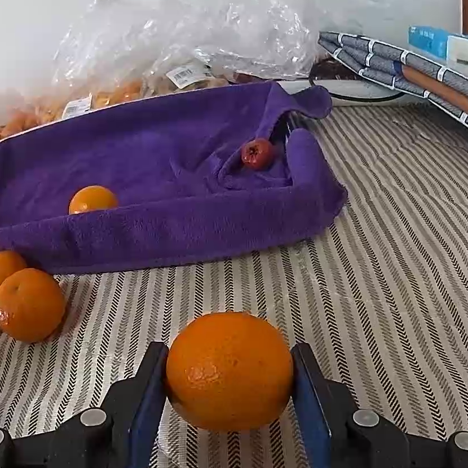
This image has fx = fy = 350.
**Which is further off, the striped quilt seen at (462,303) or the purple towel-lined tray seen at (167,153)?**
The purple towel-lined tray is farther.

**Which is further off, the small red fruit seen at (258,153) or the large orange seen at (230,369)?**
The small red fruit is farther.

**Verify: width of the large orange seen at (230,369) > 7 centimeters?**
Nope.

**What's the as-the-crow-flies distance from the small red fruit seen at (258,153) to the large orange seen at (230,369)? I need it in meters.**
Straight line: 0.171 meters.

